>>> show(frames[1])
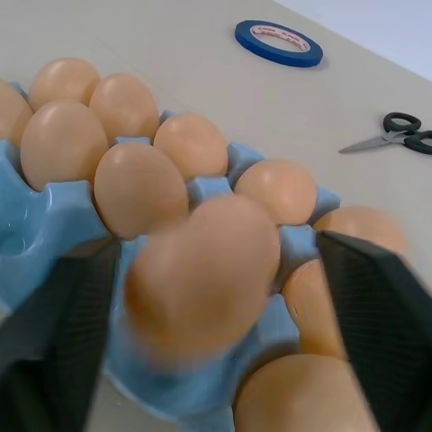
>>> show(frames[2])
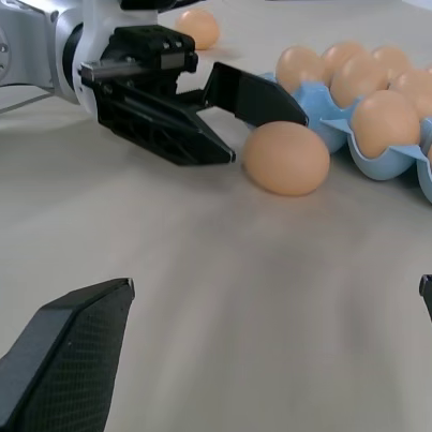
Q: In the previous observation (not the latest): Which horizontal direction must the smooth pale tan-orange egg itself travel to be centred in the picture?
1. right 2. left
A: 1
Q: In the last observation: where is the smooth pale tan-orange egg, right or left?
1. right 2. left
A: 1
